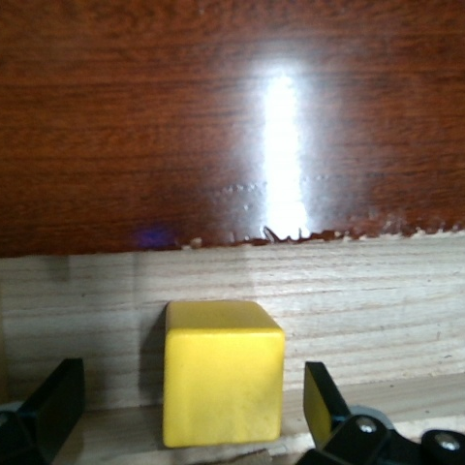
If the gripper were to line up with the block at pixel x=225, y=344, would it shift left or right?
Right.
